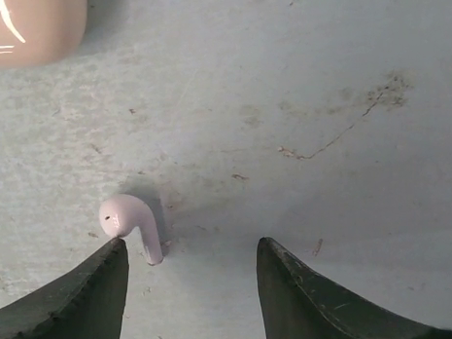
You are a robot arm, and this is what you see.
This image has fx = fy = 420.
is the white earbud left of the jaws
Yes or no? yes
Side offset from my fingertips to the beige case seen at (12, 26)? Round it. About 0.05 metres to the left.
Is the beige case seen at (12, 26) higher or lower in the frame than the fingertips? In the frame, the beige case seen at (12, 26) appears higher than the fingertips.
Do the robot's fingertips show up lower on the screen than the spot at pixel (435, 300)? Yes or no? No.
